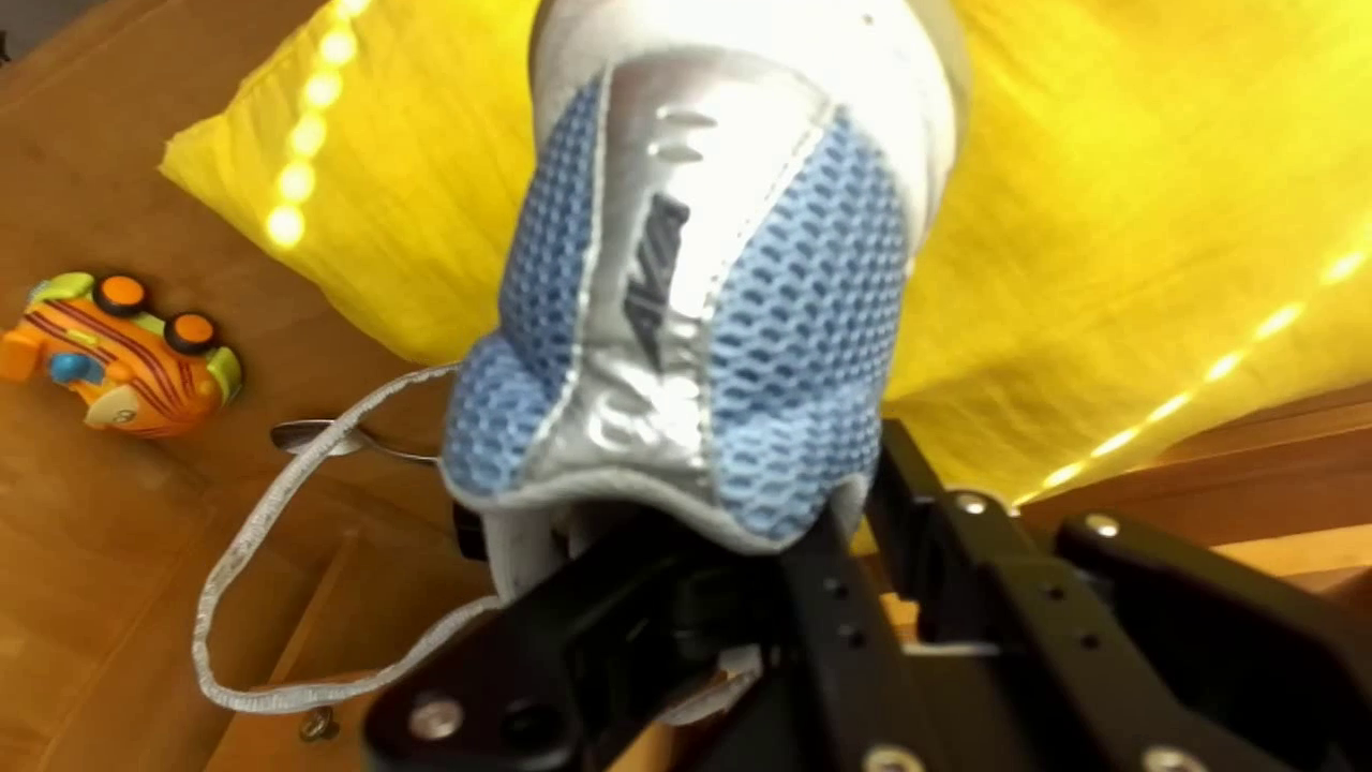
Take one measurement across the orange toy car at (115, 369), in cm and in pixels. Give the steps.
Physical size ≈ 7.6 cm
Edges: (88, 423), (146, 312)
Size in pixels = sqrt((146 - 88)^2 + (423 - 312)^2) = 125 px
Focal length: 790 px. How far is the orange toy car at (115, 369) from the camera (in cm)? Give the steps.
Depth = focal length * physical size / size in pixels = 790 * 7.6 / 125 = 48.0 cm
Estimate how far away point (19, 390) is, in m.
0.54
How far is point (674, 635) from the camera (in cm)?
12.0
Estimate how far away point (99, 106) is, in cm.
41.2
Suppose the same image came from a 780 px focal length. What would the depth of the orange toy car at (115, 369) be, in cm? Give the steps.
Depth = focal length * physical size / size in pixels = 780 * 7.6 / 125 = 47.4 cm
